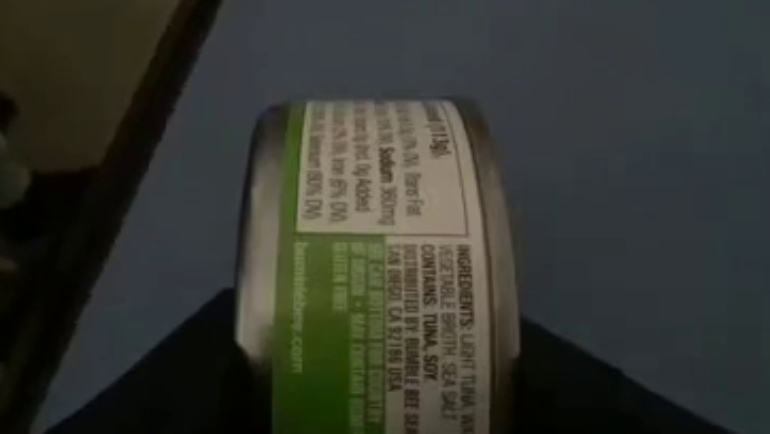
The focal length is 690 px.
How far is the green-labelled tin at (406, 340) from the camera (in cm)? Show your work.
True span ≈ 3.3 cm
Endpoints: (236, 337), (517, 342)
Span in the image = √((517 − 236)² + (342 − 337)²) = 281 px
Distance = focal length × true span / span in the image = 690 × 3.3 / 281 = 8.1 cm
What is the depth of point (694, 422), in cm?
6.5
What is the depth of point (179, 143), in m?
0.200
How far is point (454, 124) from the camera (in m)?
0.098
